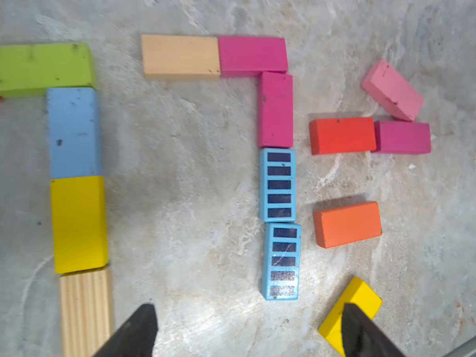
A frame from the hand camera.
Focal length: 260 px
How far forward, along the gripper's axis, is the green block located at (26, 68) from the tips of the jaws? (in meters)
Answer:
Something like 0.13 meters.
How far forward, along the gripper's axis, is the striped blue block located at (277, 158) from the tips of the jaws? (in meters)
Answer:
Something like 0.14 meters.
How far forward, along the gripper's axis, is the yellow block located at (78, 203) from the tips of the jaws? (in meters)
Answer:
Something like 0.09 meters.
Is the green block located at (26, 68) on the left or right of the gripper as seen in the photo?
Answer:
Left, no doubt.
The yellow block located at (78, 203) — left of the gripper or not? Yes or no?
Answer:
Yes
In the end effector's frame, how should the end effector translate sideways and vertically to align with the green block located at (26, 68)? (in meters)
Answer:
It's 0.15 meters to the left and 0.06 meters up.
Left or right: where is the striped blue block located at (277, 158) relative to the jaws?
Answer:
Right!
